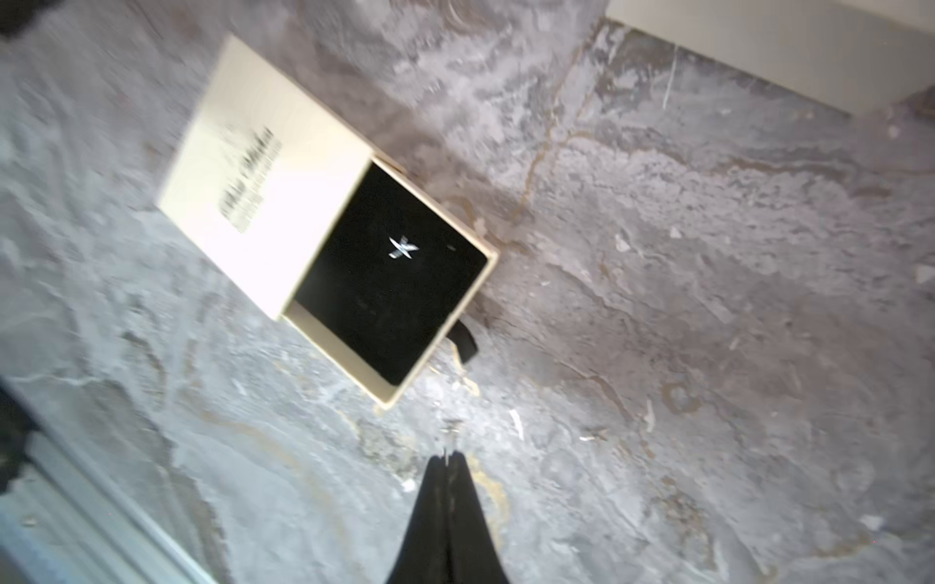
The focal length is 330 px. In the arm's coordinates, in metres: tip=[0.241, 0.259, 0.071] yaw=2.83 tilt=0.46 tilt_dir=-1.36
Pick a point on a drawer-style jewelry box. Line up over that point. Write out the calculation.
Drawer-style jewelry box: pixel (268, 167)
Going straight down, the gripper lands at: (482, 393)
Gap right in the image ≈ -0.083 m
Gap up in the image ≈ 0.093 m
Image right, in the arm's axes = (cos(yaw), sin(yaw)) = (cos(2.83), sin(2.83)) = (-0.952, 0.307)
Image up, in the arm's axes = (-sin(yaw), cos(yaw)) = (-0.307, -0.952)
Move = gap right × image right + gap up × image up = -0.083 × (-0.952, 0.307) + 0.093 × (-0.307, -0.952) = (0.050, -0.114) m
New position = tip + move = (0.241, 0.259) + (0.050, -0.114) = (0.291, 0.145) m
Distance to move = √(0.050² + (-0.114)²) = 0.124 m
Lined up already (within 0.02 m)? 0.124 ≥ 0.02, so no
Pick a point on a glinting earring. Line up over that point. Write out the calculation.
Glinting earring: pixel (452, 426)
Going straight down, the gripper lands at: (482, 393)
Gap right in the image ≈ -0.015 m
Gap up in the image ≈ -0.016 m
Image right, in the arm's axes = (cos(yaw), sin(yaw)) = (cos(2.83), sin(2.83)) = (-0.952, 0.307)
Image up, in the arm's axes = (-sin(yaw), cos(yaw)) = (-0.307, -0.952)
Move = gap right × image right + gap up × image up = -0.015 × (-0.952, 0.307) + (-0.016) × (-0.307, -0.952) = (0.019, 0.011) m
New position = tip + move = (0.241, 0.259) + (0.019, 0.011) = (0.260, 0.270) m
Distance to move = √(0.019² + 0.011²) = 0.022 m
Lined up already (within 0.02 m)? 0.022 ≥ 0.02, so no
